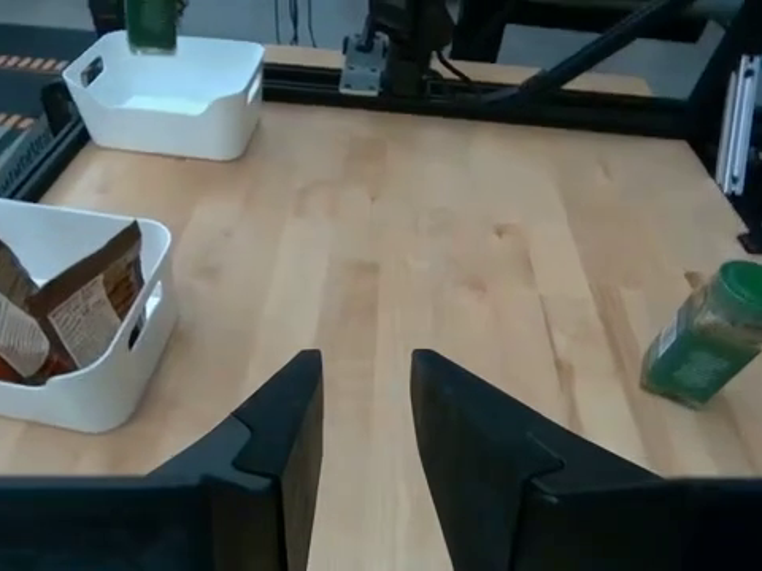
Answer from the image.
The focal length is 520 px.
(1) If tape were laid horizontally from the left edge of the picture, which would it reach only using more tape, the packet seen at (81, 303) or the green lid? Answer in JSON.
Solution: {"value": "the green lid"}
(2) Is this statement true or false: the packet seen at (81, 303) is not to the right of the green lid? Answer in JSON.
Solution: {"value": "true"}
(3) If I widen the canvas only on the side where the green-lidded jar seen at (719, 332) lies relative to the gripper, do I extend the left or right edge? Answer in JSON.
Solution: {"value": "right"}
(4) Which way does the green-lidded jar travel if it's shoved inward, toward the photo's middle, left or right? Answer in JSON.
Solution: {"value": "left"}
